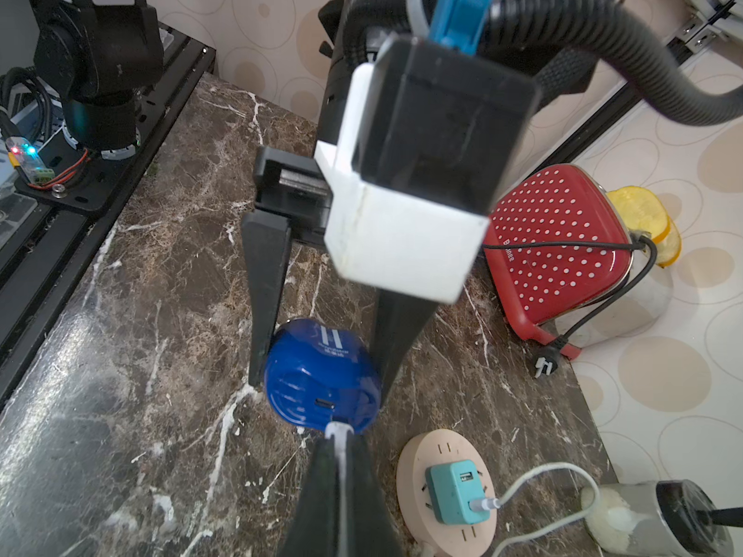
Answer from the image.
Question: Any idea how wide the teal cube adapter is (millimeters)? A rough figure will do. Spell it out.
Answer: forty-seven millimetres

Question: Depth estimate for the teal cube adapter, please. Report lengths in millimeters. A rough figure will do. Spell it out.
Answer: two hundred fifty-six millimetres

